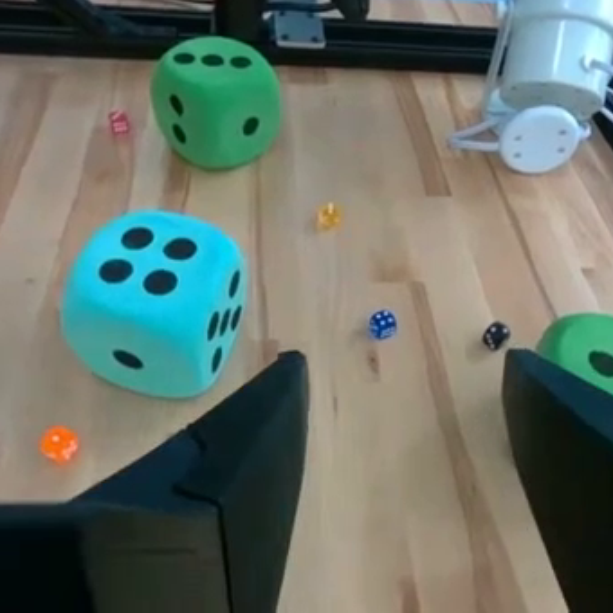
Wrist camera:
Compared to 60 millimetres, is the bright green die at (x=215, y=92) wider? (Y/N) Y
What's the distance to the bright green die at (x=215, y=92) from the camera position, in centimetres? 44.0
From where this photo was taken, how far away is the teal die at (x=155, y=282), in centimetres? 30.7
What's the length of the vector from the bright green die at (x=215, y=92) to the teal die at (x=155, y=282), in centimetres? 19.5
